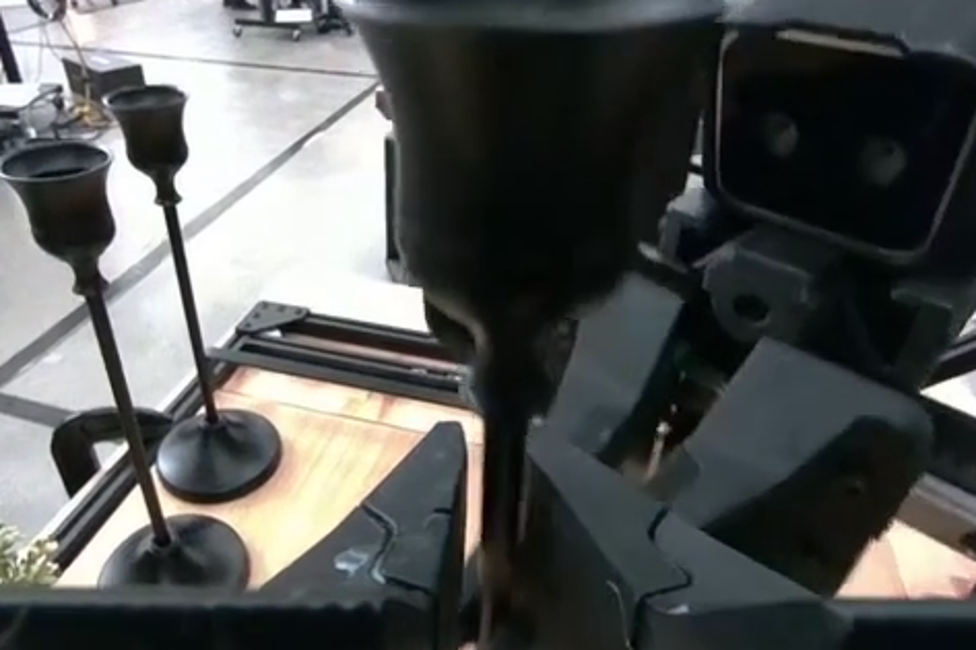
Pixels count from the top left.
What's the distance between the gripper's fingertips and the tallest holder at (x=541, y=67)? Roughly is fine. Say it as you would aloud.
Seven centimetres
